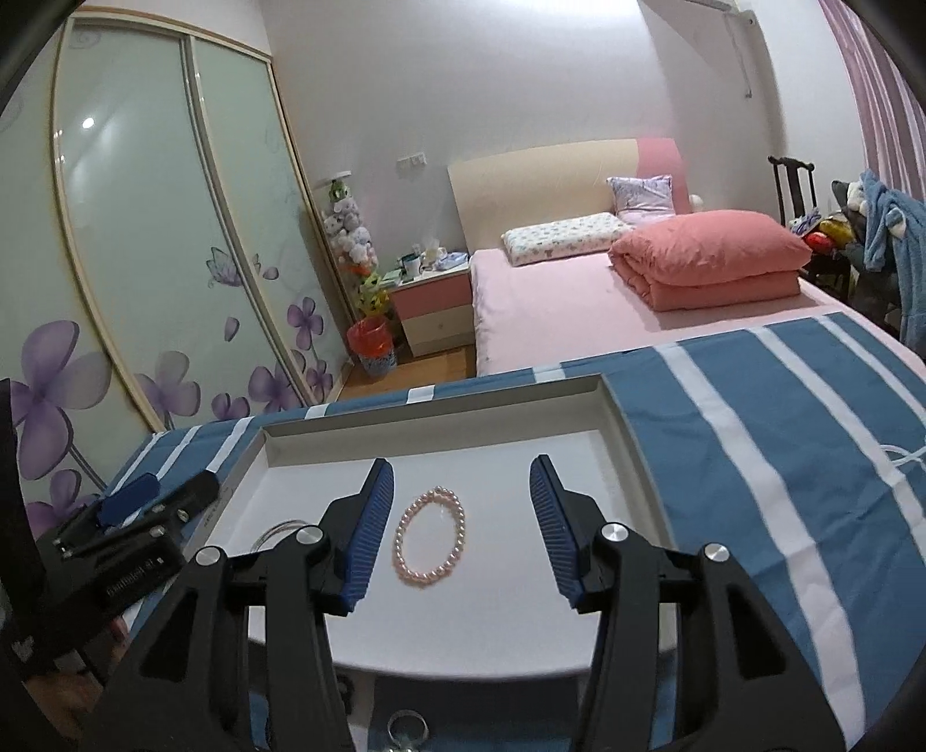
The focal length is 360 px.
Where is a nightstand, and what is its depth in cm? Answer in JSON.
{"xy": [432, 303], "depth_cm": 194.2}
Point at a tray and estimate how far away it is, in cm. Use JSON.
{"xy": [496, 620], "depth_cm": 15.6}
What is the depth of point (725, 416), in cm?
22.5
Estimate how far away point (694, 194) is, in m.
1.79
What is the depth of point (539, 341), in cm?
103.6
